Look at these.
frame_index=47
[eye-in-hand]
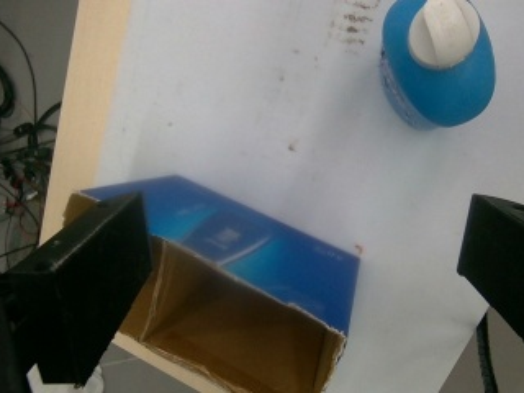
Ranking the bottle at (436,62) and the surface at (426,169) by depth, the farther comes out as the surface at (426,169).
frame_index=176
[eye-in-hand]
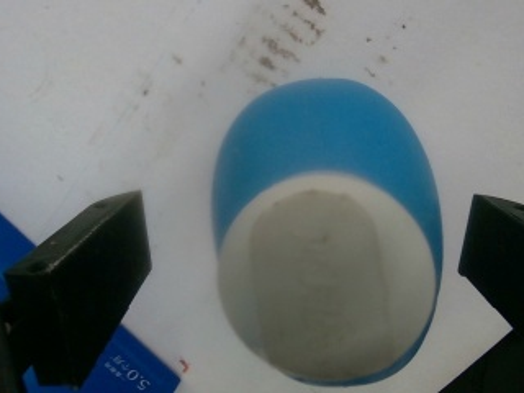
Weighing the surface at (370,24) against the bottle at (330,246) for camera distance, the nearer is the bottle at (330,246).
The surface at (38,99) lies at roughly 260 mm from the camera.
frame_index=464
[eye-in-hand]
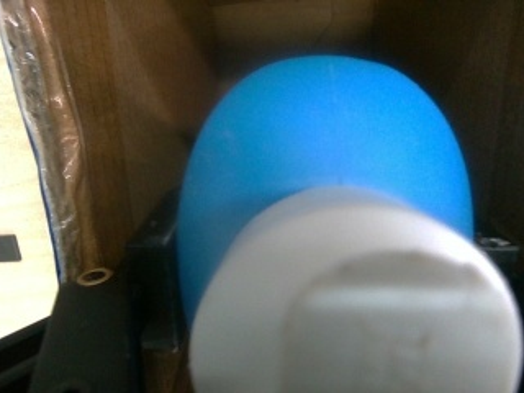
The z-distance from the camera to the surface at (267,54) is 203 mm.
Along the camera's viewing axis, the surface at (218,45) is 199 mm out.
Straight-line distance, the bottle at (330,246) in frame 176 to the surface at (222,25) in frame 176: 225 mm.
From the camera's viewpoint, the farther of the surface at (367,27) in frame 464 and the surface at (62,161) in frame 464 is the surface at (367,27) in frame 464.
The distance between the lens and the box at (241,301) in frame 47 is 399 mm.
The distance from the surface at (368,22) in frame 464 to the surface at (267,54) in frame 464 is 60 mm.
